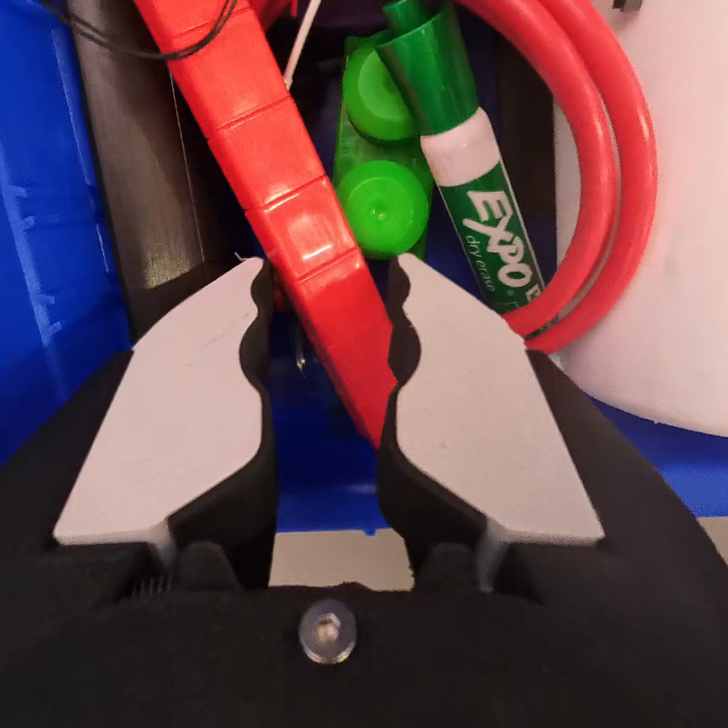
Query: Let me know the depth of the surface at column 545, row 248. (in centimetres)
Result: 14.4cm.
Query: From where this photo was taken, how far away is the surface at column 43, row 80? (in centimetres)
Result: 9.6cm.
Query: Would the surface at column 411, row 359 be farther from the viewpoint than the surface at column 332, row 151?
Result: No.
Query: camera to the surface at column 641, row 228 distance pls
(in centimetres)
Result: 9.6cm.
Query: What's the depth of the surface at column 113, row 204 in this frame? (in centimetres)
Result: 10.7cm.
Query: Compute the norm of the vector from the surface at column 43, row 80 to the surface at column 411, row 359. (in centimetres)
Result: 10.4cm.
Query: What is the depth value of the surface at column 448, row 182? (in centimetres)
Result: 11.4cm.
